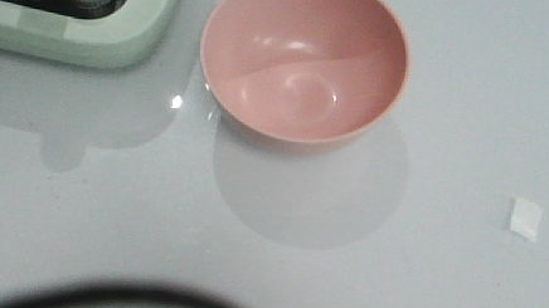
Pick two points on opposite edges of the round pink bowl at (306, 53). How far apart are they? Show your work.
Real size ~ 13.3 cm
Edges: (202, 56), (407, 56)
Apparent size = 407 - 202 = 205 px
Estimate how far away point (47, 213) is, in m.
0.409
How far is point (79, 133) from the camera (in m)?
0.433
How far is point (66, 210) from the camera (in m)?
0.411
